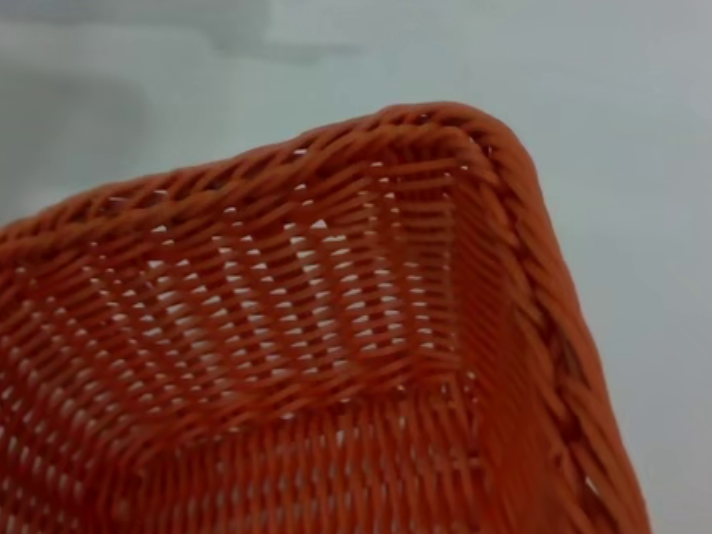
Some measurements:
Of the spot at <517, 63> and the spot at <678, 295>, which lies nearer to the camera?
spot at <678, 295>
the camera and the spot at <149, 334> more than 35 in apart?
No.
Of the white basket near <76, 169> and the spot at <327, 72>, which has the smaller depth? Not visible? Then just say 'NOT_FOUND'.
NOT_FOUND
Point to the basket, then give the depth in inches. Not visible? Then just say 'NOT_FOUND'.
<308, 334>, 15 in
